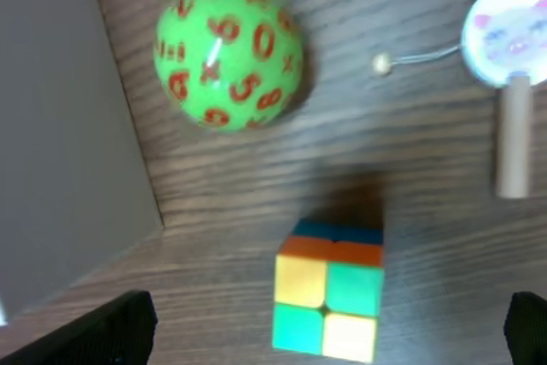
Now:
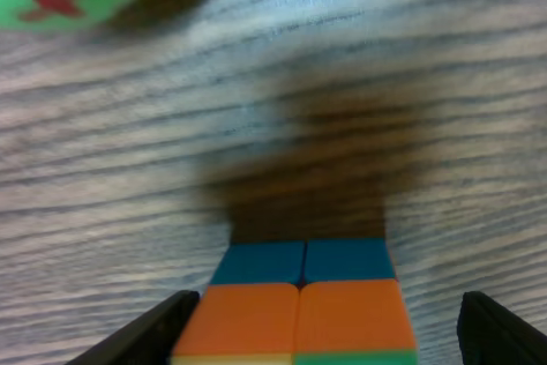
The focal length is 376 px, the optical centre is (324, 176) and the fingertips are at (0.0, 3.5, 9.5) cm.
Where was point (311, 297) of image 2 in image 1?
[338, 245]
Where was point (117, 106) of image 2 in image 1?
[254, 157]
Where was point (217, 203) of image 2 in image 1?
[298, 209]
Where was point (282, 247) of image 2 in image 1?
[328, 226]
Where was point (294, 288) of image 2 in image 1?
[331, 241]
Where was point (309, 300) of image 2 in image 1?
[337, 246]
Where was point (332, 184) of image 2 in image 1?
[362, 201]
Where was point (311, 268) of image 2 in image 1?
[340, 235]
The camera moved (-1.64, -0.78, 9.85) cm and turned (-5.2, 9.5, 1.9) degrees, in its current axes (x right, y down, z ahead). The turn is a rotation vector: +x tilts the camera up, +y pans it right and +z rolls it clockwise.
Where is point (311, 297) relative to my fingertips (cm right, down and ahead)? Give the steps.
In image 1: (338, 245)
Lens distortion: small
Corrected for the turn = (338, 245) rotated by (5.2, -9.5, -1.9) degrees = (277, 211)
Parallax in y = 211 - 297 = -86 px
Pixels from centre = 211 - 176 = 35 px
Depth = (focal length * move down - pixels from centre * move ahead) / parallax = (376 * (-0.78) - 35 * 9.85) / (-86) = (-293.28 - 344.75) / (-86) = -638.03 / (-86) = 7.4 cm
Right of the camera = (x - centre x) * depth / focal length = (311 - 324) * 7.4 / 376 = -0.3 cm
Down from the camera = (y - centre y) * depth / focal length = (297 - 176) * 7.4 / 376 = 2.4 cm
Offset = (right, down, depth) - fingertips = (-0.3, 2.4, 7.4) - (0.0, 3.5, 9.5) = (-0.3, -1.1, -2.1) cm
Is that point where the fingertips would close? no
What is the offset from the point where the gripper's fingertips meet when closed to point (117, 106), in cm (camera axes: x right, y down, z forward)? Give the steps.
In image 1: (254, 157)
Lens distortion: small
Corrected for the turn = (254, 157) rotated by (5.2, -9.5, -1.9) degrees = (185, 124)
Parallax in x = 185 - 117 = 68 px
Pixels from centre = 185 - 324 = -139 px
Depth = (focal length * move right - pixels from centre * move ahead) / parallax = (376 * (-1.64) - (-139) * 9.85) / 68 = (-616.64 - (-1369.15)) / 68 = 752.51 / 68 = 11.1 cm
Right of the camera = (x - centre x) * depth / focal length = (117 - 324) * 11.1 / 376 = -6.1 cm
Down from the camera = (y - centre y) * depth / focal length = (106 - 176) * 11.1 / 376 = -2.1 cm
Offset = (right, down, depth) - fingertips = (-6.1, -2.1, 11.1) - (0.0, 3.5, 9.5) = (-6.1, -5.6, 1.6) cm
Is that point where the fingertips would close? no
